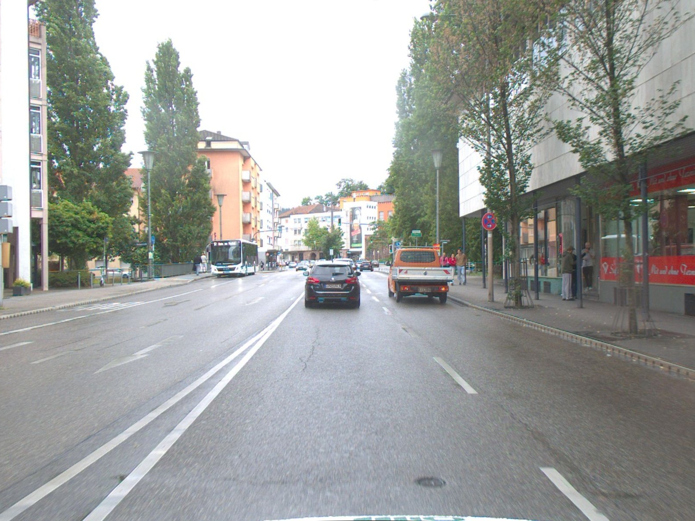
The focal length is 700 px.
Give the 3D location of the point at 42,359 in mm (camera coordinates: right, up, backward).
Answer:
(-5368, -1660, -12589)

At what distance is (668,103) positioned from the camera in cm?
1335

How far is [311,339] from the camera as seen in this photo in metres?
13.9

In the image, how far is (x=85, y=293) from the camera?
37412mm

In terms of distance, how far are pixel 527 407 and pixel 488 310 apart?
13958 mm

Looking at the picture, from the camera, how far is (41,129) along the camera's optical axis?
37287mm

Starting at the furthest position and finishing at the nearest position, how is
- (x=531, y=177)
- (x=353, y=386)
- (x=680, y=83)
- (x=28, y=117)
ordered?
(x=28, y=117), (x=531, y=177), (x=680, y=83), (x=353, y=386)

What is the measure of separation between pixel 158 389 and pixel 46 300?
25.5m

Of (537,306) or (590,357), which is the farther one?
(537,306)

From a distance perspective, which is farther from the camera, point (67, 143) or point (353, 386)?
point (67, 143)

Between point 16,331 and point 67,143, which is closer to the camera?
point 16,331

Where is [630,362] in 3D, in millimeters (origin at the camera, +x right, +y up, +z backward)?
(4394, -1504, -10727)

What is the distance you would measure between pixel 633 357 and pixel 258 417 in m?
6.80

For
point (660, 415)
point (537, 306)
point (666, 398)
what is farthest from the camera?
point (537, 306)

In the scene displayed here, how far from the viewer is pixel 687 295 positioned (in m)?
17.1

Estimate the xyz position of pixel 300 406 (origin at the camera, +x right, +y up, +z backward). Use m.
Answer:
(-0.51, -1.50, -7.62)

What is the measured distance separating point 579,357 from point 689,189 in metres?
9.41

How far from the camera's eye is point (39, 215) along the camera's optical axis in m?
37.1

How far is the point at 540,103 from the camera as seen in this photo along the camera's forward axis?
1996 cm

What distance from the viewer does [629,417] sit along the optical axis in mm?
7021

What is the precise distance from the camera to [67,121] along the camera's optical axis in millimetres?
53897

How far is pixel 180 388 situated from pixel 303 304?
1647 centimetres

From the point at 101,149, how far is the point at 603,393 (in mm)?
50976
